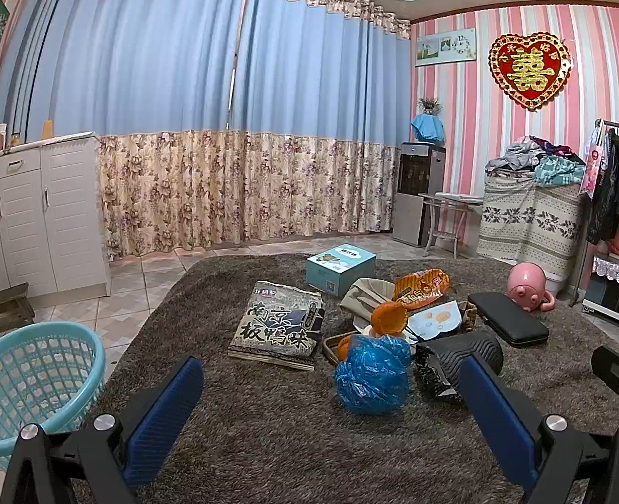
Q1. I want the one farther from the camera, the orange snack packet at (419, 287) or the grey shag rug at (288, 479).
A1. The orange snack packet is further.

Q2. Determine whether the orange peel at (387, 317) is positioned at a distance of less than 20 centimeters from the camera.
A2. No

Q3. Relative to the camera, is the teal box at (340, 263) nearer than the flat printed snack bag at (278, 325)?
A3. No

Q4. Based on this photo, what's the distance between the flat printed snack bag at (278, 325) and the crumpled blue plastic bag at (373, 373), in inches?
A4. I'd say 5.5 inches.

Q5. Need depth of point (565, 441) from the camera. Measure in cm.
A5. Depth: 4.6 centimeters.

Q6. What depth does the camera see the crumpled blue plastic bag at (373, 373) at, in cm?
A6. 24.7 centimeters from the camera.

